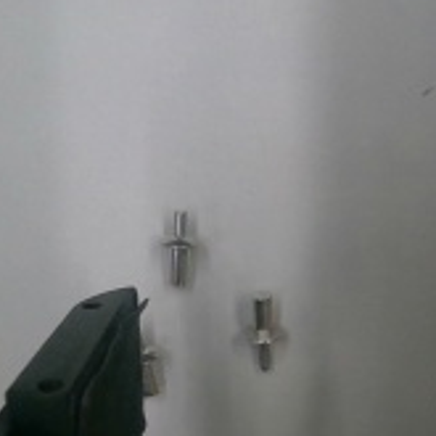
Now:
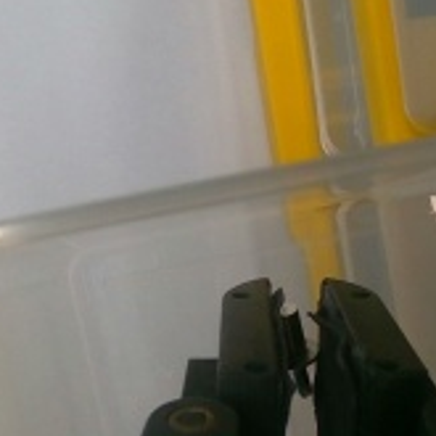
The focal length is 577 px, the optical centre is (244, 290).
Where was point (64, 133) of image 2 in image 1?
out of view
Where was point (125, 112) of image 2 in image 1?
out of view
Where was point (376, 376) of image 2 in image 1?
on the gripper
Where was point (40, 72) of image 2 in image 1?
out of view
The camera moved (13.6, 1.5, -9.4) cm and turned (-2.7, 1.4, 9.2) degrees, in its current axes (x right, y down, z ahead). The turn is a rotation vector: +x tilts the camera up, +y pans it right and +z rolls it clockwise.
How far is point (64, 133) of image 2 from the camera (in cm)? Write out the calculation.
In image 1: out of view, so can't triangulate
Depth by eye ≈ 23.0 cm
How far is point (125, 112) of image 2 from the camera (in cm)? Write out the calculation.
In image 1: out of view, so can't triangulate
Depth by eye ≈ 23.1 cm
